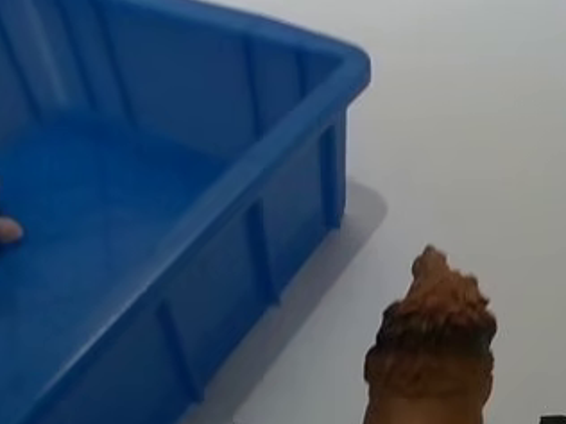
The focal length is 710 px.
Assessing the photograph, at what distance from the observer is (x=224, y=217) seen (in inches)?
8.05

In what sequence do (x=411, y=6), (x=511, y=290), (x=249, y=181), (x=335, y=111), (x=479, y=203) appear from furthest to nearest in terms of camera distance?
1. (x=411, y=6)
2. (x=479, y=203)
3. (x=511, y=290)
4. (x=335, y=111)
5. (x=249, y=181)

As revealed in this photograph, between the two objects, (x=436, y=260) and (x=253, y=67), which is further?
(x=253, y=67)

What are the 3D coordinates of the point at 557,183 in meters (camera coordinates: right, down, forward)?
(0.125, -0.013, 0.309)

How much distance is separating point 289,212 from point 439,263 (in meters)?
0.078

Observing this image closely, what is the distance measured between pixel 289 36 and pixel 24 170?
138 millimetres

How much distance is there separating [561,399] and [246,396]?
0.108 meters

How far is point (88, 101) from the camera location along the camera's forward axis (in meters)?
0.352

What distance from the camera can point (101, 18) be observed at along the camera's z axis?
12.36 inches

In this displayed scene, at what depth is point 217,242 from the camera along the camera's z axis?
0.697 feet

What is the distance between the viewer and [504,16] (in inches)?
16.46

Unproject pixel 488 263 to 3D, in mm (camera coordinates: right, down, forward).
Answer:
(83, 21, 277)

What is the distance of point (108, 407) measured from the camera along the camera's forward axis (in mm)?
193

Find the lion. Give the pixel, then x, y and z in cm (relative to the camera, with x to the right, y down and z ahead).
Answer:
(421, 408), at (3.4, 4.9, 17.0)

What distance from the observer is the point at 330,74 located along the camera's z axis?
0.265 metres

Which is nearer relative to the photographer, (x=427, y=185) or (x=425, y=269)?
(x=425, y=269)

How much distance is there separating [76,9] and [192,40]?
0.194 feet

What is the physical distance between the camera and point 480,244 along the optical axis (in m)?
0.286
